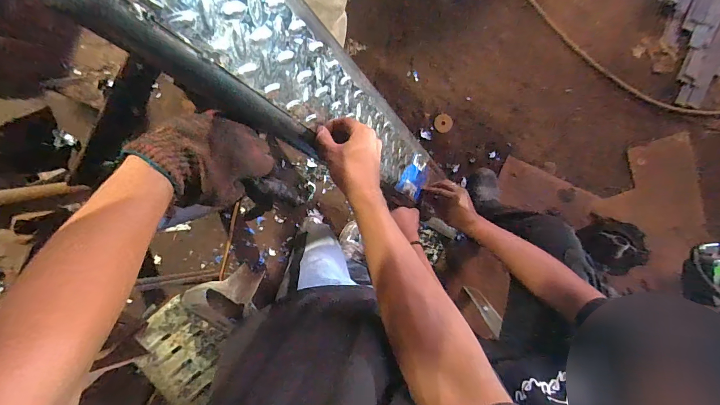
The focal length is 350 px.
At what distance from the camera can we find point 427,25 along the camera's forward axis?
1300 mm

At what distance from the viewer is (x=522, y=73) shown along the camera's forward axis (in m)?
1.33

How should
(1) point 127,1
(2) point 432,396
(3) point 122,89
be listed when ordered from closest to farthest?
(1) point 127,1, (2) point 432,396, (3) point 122,89

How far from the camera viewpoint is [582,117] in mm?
1353

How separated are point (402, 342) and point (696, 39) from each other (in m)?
1.71

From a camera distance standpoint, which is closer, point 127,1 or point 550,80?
point 127,1

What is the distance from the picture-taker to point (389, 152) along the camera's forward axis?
0.65 metres

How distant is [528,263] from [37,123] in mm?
873

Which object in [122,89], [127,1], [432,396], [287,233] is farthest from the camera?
[287,233]

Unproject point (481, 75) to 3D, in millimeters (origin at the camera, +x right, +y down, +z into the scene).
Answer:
(473, -495, 1366)

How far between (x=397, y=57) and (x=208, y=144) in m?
1.07

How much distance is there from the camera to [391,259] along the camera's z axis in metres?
0.36

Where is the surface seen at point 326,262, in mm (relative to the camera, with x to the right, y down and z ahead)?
(-62, 112, 653)

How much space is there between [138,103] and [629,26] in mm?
1676

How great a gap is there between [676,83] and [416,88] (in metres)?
1.01

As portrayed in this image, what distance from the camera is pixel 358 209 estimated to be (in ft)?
1.26

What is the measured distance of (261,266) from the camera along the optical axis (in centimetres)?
127.2

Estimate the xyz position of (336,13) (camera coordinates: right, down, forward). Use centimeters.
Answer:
(-5.4, -43.2, 79.9)

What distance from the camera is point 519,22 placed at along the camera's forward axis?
1.27 metres

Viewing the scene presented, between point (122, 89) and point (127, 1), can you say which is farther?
point (122, 89)

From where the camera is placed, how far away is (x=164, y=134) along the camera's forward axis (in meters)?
0.34

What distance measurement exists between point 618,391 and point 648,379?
0.273 ft

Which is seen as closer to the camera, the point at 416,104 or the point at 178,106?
the point at 178,106
